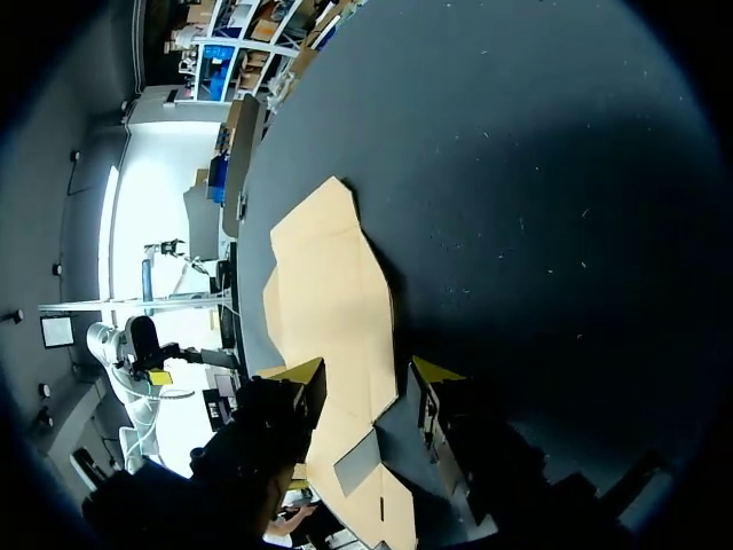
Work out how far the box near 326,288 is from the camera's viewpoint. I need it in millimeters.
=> approximately 192 mm
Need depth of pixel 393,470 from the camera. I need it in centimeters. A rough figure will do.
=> approximately 13 cm
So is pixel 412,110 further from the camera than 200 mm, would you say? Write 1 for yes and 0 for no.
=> 0
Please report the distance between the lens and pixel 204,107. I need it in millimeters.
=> approximately 2140 mm
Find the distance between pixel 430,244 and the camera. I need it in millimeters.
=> approximately 109 mm
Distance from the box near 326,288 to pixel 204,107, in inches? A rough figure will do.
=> approximately 149 in
